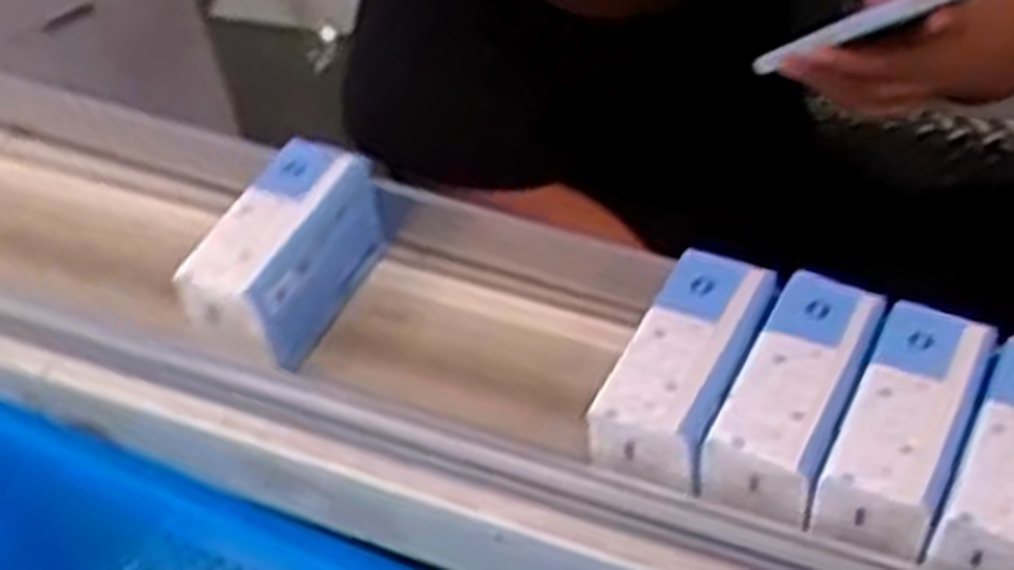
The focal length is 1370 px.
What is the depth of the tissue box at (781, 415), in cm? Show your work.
Opposite edges: (831, 279), (745, 511)
True span ≈ 14.3 cm
Span in pixels = sqrt((831 - 745)^2 + (511 - 279)^2) = 247 px
Distance from the camera = focal length * true span / span in pixels = 1370 * 14.3 / 247 = 79.3 cm
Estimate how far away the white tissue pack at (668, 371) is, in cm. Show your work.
Opposite edges: (719, 256), (628, 474)
True span ≈ 13.7 cm
Span in pixels = sqrt((719 - 628)^2 + (474 - 256)^2) = 236 px
Distance from the camera = focal length * true span / span in pixels = 1370 * 13.7 / 236 = 79.5 cm
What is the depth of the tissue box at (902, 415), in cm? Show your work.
Opposite edges: (946, 314), (859, 546)
True span ≈ 13.7 cm
Span in pixels = sqrt((946 - 859)^2 + (546 - 314)^2) = 248 px
Distance from the camera = focal length * true span / span in pixels = 1370 * 13.7 / 248 = 75.7 cm
